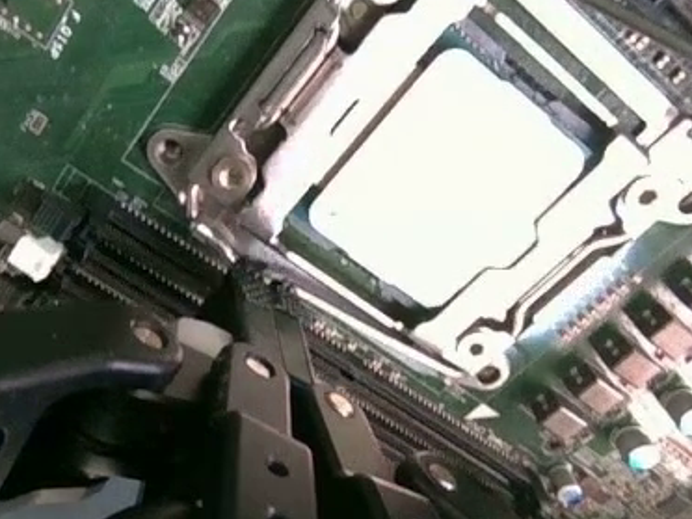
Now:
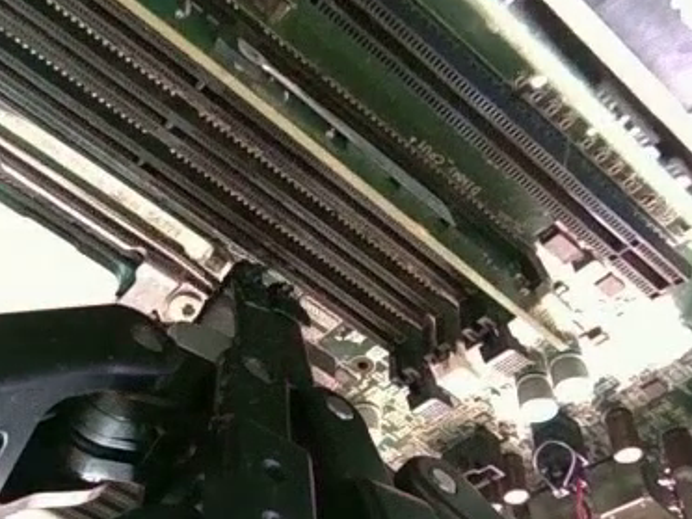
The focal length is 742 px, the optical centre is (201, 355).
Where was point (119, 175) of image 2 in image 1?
[615, 28]
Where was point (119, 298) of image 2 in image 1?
[577, 185]
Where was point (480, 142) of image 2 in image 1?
out of view
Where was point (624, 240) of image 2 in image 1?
out of view
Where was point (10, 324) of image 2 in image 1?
on the gripper
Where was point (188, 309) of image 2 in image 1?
[650, 200]
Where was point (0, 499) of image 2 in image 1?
on the gripper
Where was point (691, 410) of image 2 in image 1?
out of view
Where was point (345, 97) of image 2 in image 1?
out of view
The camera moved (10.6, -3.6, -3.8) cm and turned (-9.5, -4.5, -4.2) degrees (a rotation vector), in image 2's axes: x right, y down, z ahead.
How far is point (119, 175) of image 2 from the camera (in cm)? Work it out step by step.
Match in image 1: (615, 28)
Lens distortion: too large to triangulate
Depth by eye: about 15.2 cm
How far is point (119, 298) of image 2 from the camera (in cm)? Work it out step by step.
Match in image 1: (577, 185)
Lens distortion: small
Without the rotation = (577, 185) rotated by (9.5, 4.5, 4.2) degrees = (694, 72)
Disparity in x = 694 - 119 = 575 px
Pixels from centre = 694 - 201 = 493 px
Depth = (focal length * move right - pixels from centre * move ahead) / disparity = (742 * 10.6 - 493 * (-3.8)) / 575 = (7865.2 - (-1873.4)) / 575 = 9738.6 / 575 = 16.9 cm
